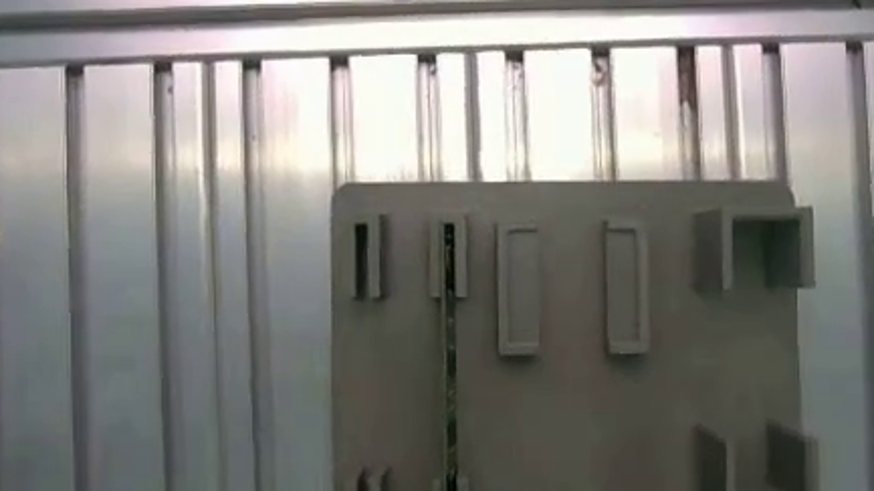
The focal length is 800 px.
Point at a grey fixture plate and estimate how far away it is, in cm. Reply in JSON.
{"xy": [626, 376], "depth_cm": 35.3}
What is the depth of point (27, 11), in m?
0.356
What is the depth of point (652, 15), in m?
0.368
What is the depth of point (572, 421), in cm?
35.2
